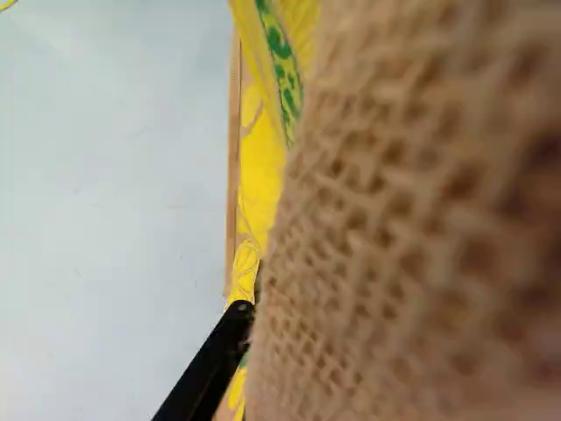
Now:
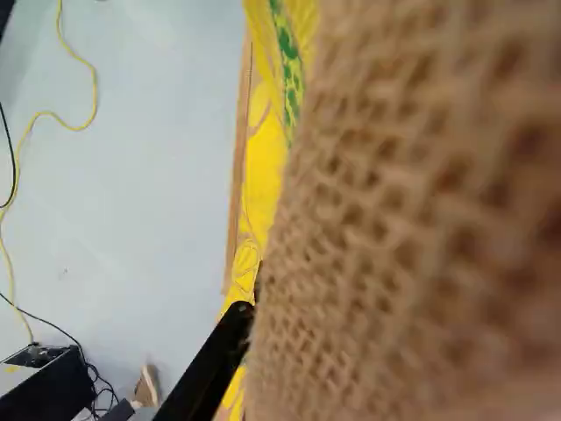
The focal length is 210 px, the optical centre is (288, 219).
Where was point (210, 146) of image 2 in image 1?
[132, 178]
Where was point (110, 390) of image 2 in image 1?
out of view
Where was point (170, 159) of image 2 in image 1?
[77, 198]
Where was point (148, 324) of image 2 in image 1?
out of view
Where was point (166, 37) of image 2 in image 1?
[74, 51]
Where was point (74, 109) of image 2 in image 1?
out of view
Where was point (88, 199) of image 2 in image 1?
out of view
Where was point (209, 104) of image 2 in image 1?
[130, 126]
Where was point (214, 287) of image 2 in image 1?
[147, 371]
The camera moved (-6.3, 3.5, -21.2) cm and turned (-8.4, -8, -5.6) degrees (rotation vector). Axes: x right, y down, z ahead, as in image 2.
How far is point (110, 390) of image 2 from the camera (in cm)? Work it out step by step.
Same point in image 1: out of view, so can't triangulate
Depth by eye ≈ 123.4 cm
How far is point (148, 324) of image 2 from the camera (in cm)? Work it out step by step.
Same point in image 1: out of view, so can't triangulate
Depth by eye ≈ 124.8 cm
